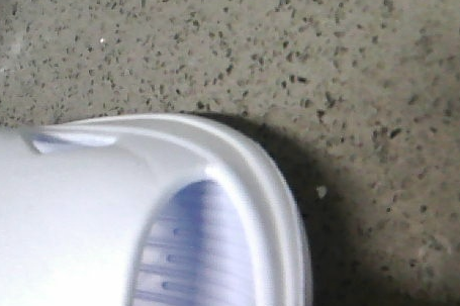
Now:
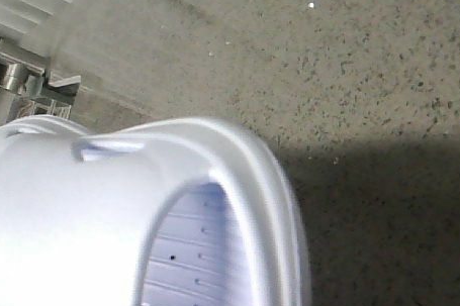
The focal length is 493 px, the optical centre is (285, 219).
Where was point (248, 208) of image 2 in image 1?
moved
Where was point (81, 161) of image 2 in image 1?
moved
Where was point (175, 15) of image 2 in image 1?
out of view
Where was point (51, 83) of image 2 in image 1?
out of view
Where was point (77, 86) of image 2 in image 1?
out of view
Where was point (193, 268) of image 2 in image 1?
moved
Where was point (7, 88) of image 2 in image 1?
out of view
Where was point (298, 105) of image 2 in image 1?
out of view
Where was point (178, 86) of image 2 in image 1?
out of view
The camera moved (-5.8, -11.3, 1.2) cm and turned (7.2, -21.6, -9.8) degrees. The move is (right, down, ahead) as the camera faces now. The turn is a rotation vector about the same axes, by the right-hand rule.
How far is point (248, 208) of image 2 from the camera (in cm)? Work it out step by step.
In image 1: it moved, so can't triangulate
Depth by eye ≈ 10.5 cm
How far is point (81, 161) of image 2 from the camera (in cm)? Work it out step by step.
In image 1: it moved, so can't triangulate
Depth by eye ≈ 13.8 cm
